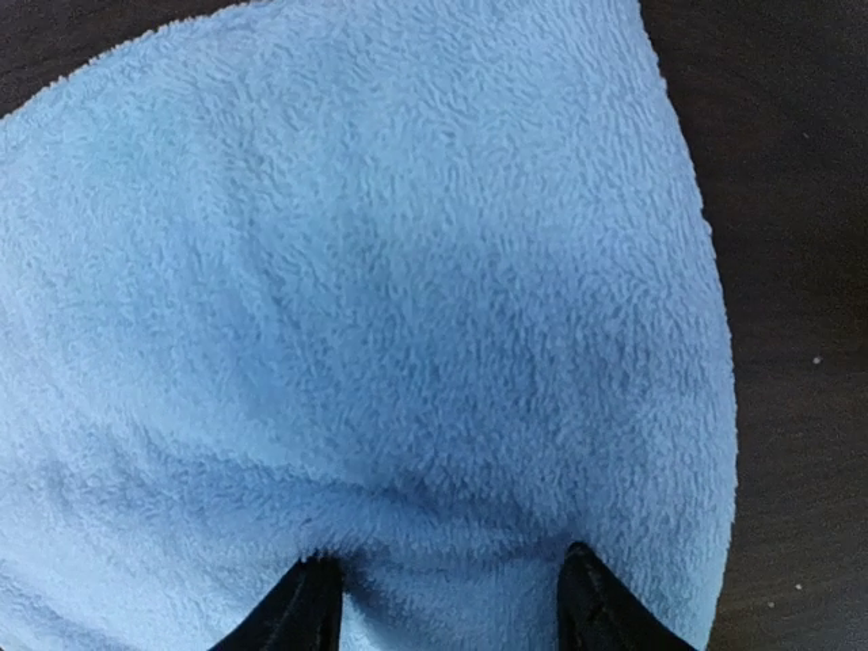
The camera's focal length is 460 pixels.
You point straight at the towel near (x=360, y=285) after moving 16 mm left and 60 mm up.
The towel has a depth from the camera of 83 mm.
